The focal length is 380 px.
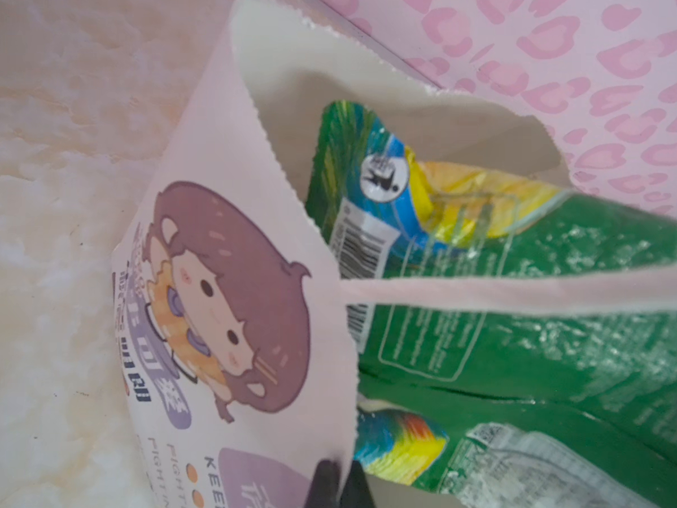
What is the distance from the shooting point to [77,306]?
283mm

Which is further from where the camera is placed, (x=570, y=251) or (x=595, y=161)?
(x=595, y=161)

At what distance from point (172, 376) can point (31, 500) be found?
0.701 feet

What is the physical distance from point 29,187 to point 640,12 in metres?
0.612

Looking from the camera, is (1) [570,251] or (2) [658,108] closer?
(1) [570,251]

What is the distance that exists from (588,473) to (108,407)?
30.7 cm

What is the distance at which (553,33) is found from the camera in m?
0.462

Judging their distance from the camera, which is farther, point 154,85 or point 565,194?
point 154,85

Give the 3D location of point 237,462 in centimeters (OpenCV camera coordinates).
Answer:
(-3.2, 6.3, 12.0)

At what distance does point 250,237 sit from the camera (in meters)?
0.091

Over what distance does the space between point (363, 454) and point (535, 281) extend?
0.065 metres

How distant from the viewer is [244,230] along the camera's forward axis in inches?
3.61

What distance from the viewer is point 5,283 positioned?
0.868 ft

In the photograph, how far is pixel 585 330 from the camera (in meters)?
0.081

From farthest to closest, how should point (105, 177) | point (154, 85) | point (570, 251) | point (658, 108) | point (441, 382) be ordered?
point (658, 108) > point (154, 85) > point (105, 177) > point (441, 382) > point (570, 251)

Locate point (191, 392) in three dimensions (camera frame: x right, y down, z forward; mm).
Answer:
(-53, 46, 134)

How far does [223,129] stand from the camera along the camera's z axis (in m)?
0.089

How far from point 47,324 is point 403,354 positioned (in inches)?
11.36

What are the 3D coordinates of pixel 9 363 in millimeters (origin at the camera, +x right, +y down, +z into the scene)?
(-227, 71, 259)

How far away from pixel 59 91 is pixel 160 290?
263 millimetres

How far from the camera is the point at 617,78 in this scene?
0.501 meters

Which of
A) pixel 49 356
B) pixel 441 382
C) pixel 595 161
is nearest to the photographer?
pixel 441 382

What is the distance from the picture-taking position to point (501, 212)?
0.081 meters
